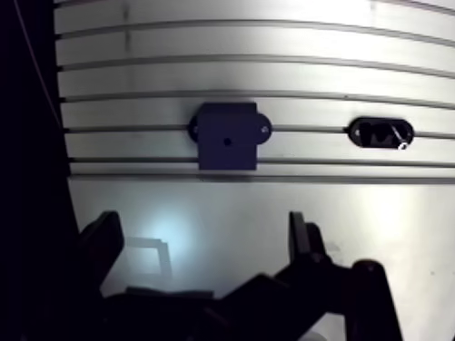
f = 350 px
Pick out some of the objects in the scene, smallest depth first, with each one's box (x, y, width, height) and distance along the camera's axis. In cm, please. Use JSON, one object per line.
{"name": "dark purple plastic block", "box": [193, 102, 79, 68], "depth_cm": 42.6}
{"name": "black oval plastic part", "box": [345, 117, 69, 33], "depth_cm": 48.7}

